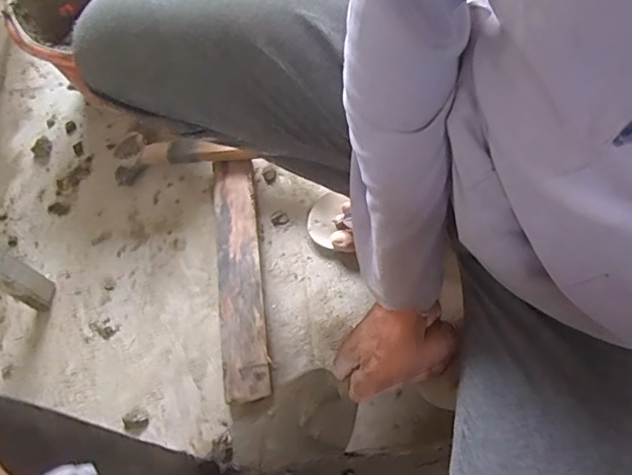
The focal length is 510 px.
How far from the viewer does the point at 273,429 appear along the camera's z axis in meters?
0.558

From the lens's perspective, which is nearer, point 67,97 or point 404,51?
point 404,51

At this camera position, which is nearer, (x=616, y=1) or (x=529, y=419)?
(x=616, y=1)

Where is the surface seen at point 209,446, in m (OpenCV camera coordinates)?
(-0.121, 0.238, 0.577)

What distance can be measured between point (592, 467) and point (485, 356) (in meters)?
0.097

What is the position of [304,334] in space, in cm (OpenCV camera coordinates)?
(-1.5, 12.1, 63.5)

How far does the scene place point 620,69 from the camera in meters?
0.187

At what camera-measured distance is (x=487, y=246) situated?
330 millimetres

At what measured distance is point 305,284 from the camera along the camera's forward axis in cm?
66.7

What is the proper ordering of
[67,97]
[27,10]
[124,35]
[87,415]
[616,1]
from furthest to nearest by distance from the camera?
[67,97] → [27,10] → [87,415] → [124,35] → [616,1]

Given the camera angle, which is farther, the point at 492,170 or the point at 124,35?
the point at 124,35

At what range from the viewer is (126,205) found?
0.727 metres

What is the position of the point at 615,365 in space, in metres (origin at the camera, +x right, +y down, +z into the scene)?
(0.194, 0.083, 0.330)

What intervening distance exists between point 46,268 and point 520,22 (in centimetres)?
65.7

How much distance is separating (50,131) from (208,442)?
525 millimetres

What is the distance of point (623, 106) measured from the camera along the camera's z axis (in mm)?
194

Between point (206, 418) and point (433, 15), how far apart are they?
0.488 meters

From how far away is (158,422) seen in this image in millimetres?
589

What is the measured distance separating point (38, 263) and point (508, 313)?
1.956 ft

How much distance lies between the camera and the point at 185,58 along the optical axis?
1.416ft

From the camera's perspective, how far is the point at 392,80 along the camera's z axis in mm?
334

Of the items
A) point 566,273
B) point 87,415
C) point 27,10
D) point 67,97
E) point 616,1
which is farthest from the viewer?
point 67,97

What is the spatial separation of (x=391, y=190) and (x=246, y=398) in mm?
330
